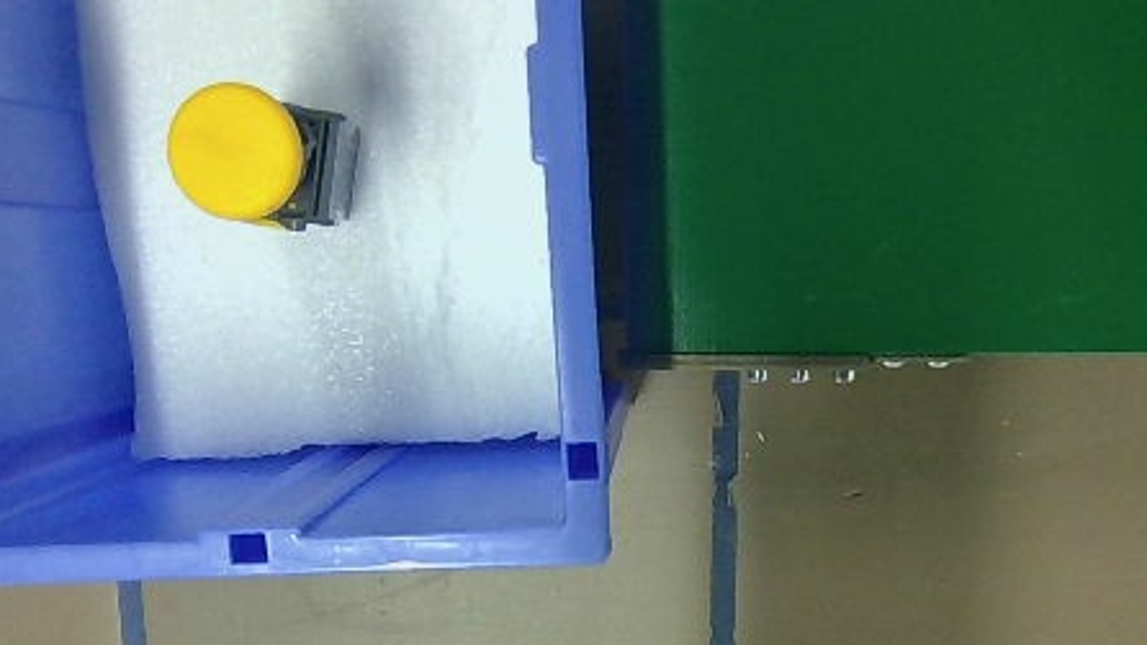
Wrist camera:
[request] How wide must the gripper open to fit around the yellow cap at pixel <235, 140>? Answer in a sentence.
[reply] That'd be about 3.9 cm.
